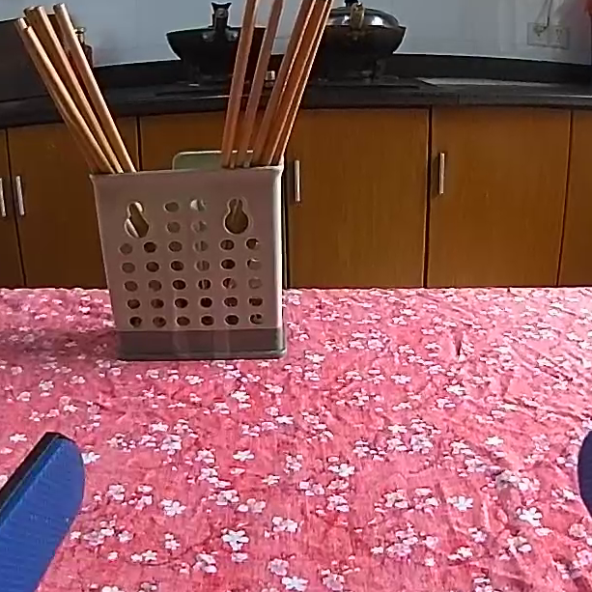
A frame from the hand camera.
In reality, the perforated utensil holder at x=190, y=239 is 13 cm wide.
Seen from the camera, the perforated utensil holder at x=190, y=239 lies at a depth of 40 cm.
